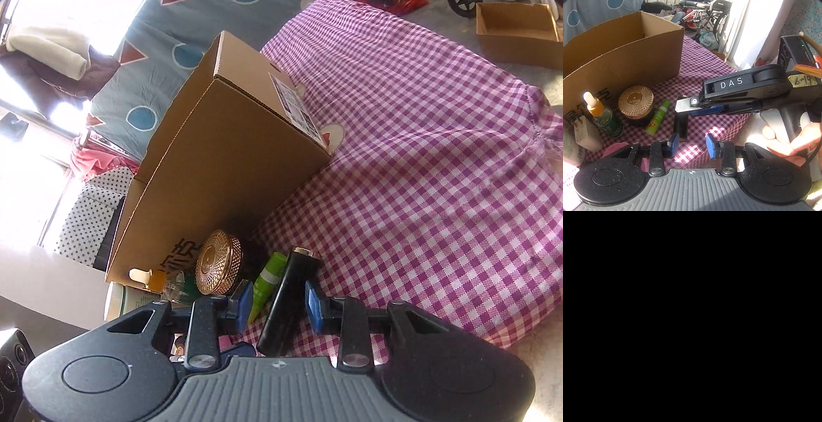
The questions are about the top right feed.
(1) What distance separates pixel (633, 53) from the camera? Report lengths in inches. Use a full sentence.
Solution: The camera sees pixel (633, 53) at a depth of 5.7 inches.
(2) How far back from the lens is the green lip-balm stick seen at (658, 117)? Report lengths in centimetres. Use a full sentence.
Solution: The distance from the camera to the green lip-balm stick seen at (658, 117) is 18.0 centimetres.
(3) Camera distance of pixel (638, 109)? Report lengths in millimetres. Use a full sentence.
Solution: The estimated depth of pixel (638, 109) from the camera is 152 millimetres.
